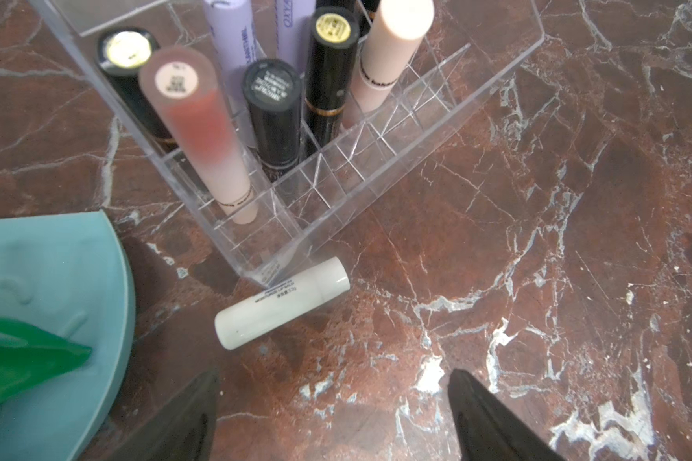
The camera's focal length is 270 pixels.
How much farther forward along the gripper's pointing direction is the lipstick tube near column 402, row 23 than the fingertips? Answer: 0.044 m
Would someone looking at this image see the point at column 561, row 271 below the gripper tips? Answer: no
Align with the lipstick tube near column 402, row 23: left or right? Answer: right
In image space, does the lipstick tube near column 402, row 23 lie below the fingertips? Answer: no
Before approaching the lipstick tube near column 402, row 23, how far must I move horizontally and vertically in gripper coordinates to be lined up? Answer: right by 0.023 m and up by 0.107 m
